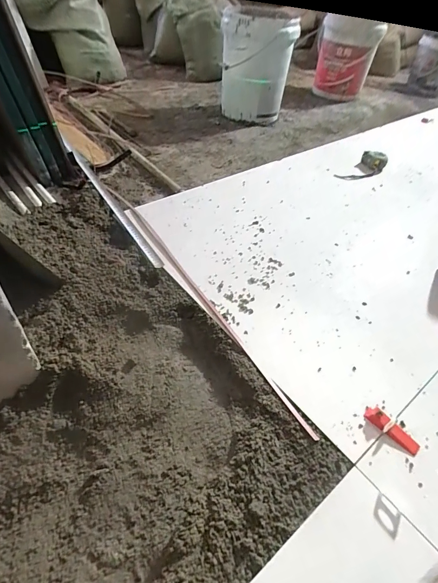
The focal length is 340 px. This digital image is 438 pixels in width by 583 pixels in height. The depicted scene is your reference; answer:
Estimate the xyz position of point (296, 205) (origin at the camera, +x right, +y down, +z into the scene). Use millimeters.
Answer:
(226, -251, 986)

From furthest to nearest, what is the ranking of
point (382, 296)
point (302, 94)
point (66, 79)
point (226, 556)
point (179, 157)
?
1. point (302, 94)
2. point (66, 79)
3. point (179, 157)
4. point (382, 296)
5. point (226, 556)

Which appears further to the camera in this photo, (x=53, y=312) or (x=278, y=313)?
(x=278, y=313)

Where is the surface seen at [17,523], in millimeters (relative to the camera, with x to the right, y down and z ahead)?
(-262, 301, 437)

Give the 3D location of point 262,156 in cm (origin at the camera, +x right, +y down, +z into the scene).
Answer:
(18.0, -56.1, 141.1)

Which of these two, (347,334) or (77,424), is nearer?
(77,424)

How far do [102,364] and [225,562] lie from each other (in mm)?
333

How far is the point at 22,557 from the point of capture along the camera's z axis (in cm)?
41.2

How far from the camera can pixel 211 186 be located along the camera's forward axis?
39.86 inches

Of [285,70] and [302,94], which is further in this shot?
[302,94]

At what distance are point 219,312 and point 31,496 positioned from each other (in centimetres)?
40.9

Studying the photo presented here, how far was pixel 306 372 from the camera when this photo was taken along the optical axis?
0.584 metres

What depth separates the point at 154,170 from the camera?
1.121 metres

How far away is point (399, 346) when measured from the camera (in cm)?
64.5

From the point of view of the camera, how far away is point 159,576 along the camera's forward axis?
0.381 m

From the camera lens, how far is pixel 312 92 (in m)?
2.103

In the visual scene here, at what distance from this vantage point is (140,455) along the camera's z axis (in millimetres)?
495

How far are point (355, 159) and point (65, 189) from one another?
982mm

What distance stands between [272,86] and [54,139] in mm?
1086

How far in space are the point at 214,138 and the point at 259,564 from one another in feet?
4.528

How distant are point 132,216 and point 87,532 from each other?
0.641 meters

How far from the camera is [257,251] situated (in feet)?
2.672

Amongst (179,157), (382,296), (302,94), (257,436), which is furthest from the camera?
(302,94)
